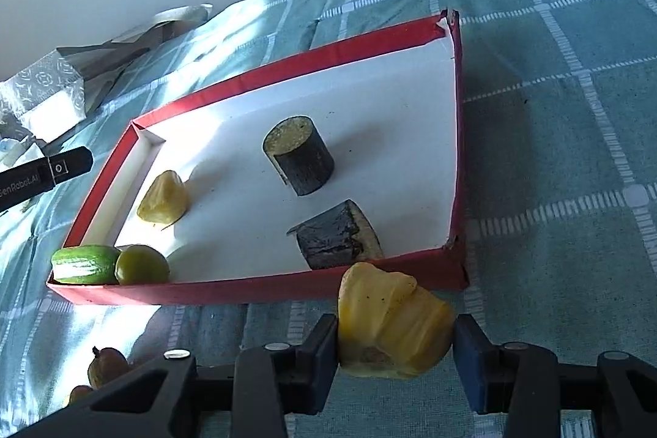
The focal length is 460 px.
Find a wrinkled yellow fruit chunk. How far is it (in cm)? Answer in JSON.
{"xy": [394, 326], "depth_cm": 12.3}
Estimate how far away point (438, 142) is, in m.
0.269
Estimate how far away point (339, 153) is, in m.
0.293
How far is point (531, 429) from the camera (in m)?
0.064
